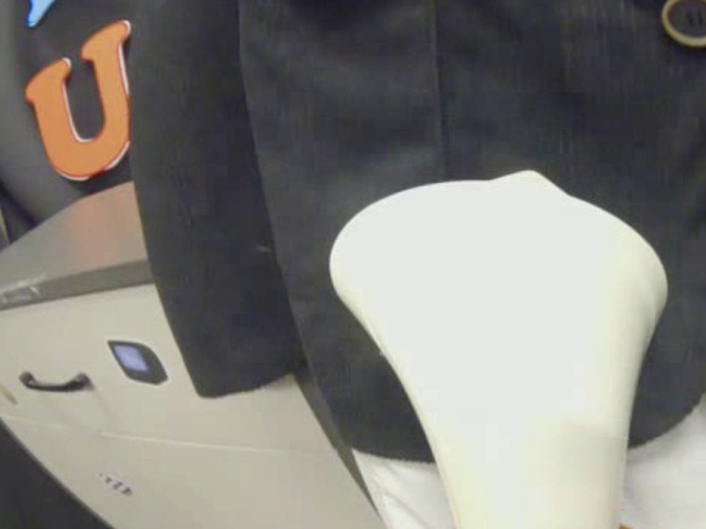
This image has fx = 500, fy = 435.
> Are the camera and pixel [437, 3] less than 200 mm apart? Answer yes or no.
Yes.
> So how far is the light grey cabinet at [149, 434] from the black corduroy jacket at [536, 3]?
413 mm.
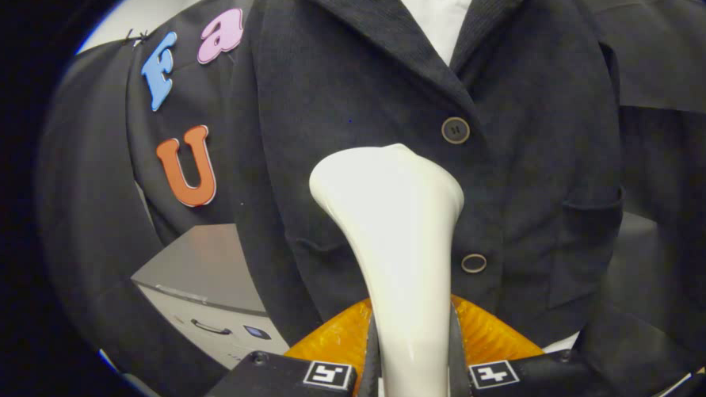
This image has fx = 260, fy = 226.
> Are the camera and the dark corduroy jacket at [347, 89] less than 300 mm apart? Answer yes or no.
Yes.
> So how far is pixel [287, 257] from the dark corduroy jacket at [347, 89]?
168 mm.
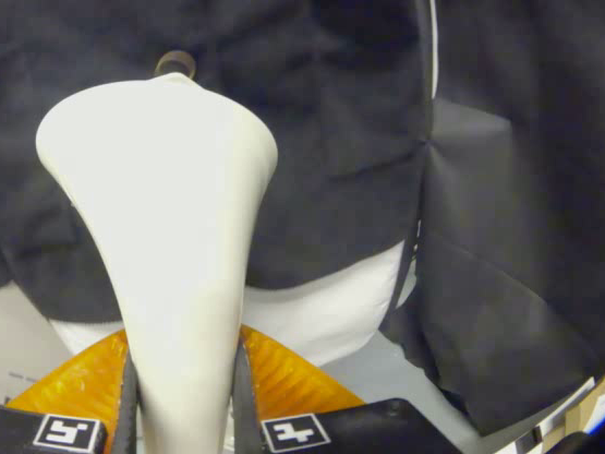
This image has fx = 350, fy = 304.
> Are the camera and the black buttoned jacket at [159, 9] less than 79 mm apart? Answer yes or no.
No.
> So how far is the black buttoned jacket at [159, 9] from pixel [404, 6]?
190 mm.
